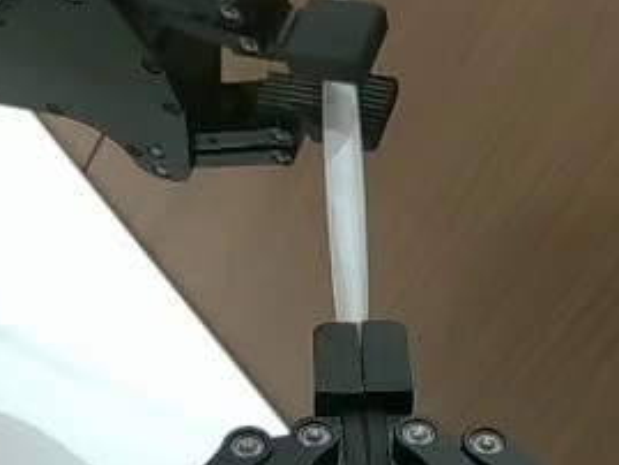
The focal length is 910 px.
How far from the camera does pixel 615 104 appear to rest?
0.480 metres

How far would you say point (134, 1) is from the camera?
221 mm

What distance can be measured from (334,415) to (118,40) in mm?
117

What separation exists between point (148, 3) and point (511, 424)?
0.350 m

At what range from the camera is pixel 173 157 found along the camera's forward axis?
0.268m

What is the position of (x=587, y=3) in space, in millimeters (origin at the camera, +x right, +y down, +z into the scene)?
(154, -127, 500)

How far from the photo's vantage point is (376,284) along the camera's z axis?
572 mm

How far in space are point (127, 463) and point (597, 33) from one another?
34.0 cm

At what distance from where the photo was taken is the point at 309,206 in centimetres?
62.0

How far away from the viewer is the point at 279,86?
0.246 m

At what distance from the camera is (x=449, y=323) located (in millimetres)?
529

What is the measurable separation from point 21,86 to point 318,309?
360mm

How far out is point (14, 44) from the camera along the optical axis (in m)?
0.248

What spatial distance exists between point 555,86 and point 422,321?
15.7 cm

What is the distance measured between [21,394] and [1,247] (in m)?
0.158

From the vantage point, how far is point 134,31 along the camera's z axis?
22.6cm

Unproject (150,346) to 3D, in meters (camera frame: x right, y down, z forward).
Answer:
(-0.103, 0.073, 0.586)

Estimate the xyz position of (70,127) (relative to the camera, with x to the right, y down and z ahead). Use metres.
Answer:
(-0.221, -0.097, 0.831)
